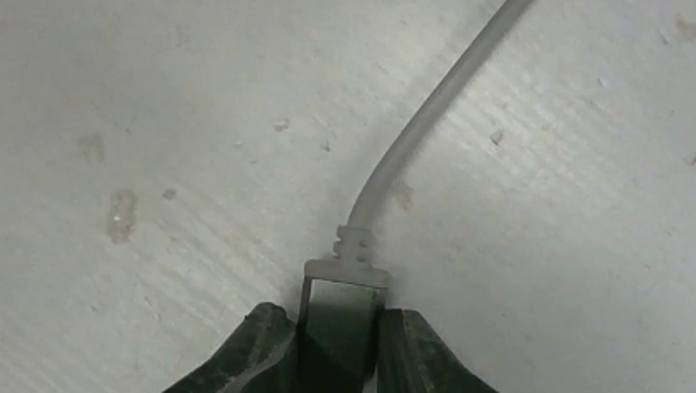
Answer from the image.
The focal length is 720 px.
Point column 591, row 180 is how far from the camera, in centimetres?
15.0
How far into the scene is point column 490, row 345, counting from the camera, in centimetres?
15.3
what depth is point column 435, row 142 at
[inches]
6.1
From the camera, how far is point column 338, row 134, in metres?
0.156
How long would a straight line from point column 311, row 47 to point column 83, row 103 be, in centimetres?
5.3
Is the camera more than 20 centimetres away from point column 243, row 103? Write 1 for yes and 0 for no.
0
